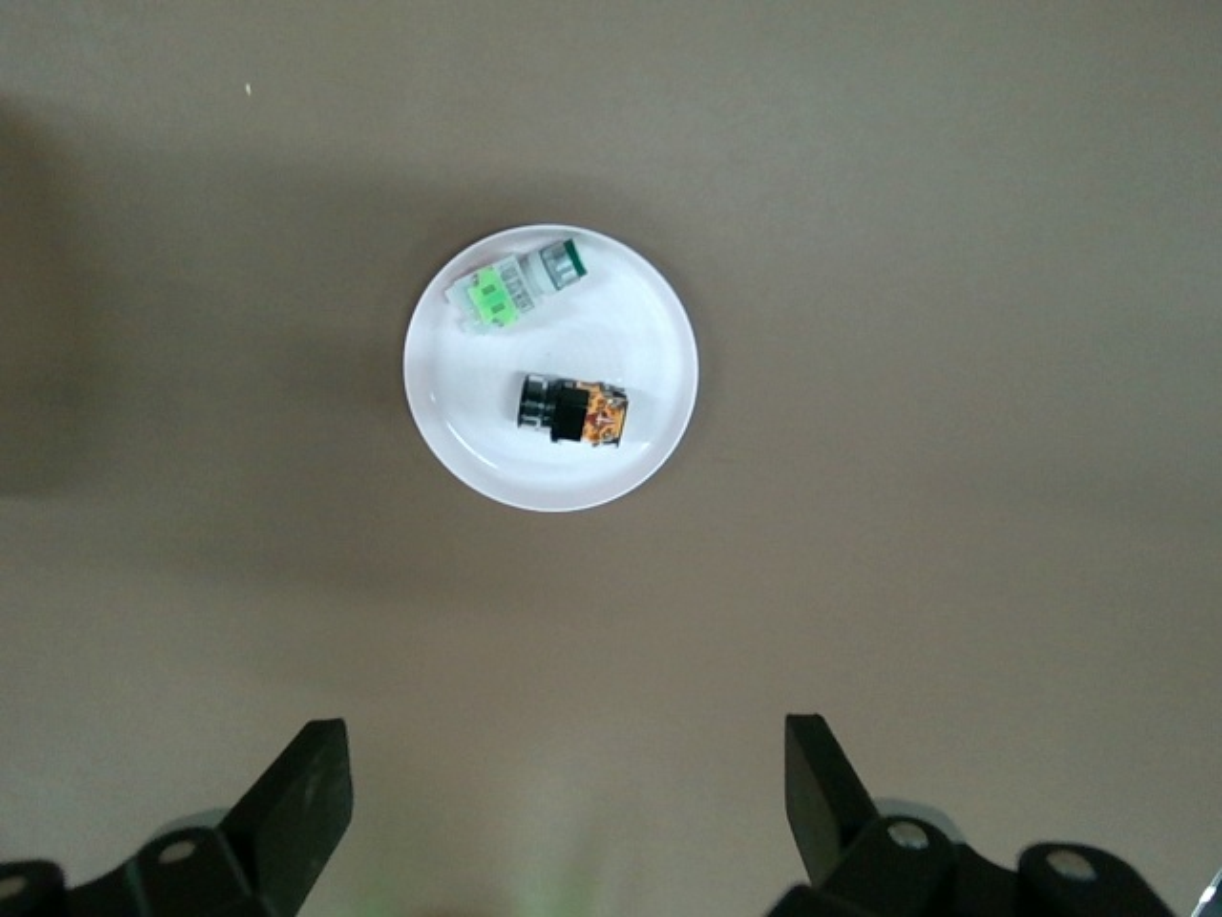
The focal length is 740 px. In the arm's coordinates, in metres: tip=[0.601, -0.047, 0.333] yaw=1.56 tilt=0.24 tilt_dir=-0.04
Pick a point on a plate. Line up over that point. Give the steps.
Plate: at (617, 329)
Spot straight below the gripper: (596, 374)
Offset right in the picture ≈ 0.014 m
Offset up in the picture ≈ 0.029 m
Picture right, in the arm's axes = (cos(yaw), sin(yaw)) = (cos(1.56), sin(1.56)) = (0.011, 1.000)
Picture up, in the arm's axes = (-sin(yaw), cos(yaw)) = (-1.000, 0.011)
Move = offset right · picture right + offset up · picture up = 0.014 · (0.011, 1.000) + 0.029 · (-1.000, 0.011) = (-0.029, 0.014) m
Target = tip + move = (0.601, -0.047) + (-0.029, 0.014) = (0.572, -0.033) m
Length of the move = √((-0.029)² + 0.014²) = 0.032 m
Already lined up (within 0.02 m)? 0.032 ≥ 0.02, so no
